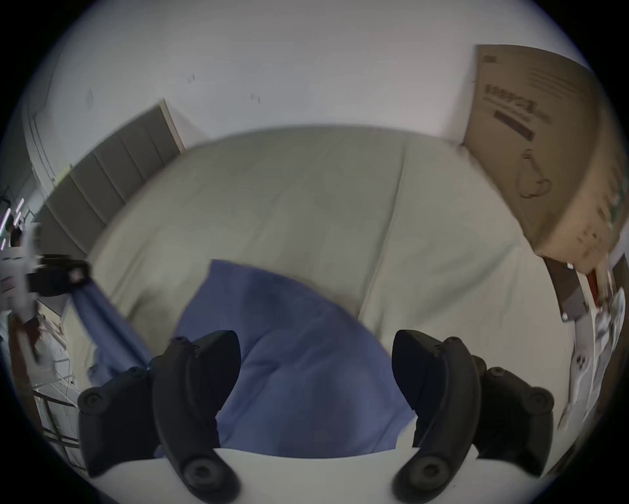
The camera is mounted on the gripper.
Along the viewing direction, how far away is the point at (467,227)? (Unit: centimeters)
26.1 centimeters
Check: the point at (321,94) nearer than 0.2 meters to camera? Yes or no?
No
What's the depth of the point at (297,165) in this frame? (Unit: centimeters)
39.8 centimeters
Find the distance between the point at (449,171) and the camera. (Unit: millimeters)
367 millimeters
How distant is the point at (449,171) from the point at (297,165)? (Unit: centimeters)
38.6 centimeters
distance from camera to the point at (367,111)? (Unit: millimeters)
589 millimeters
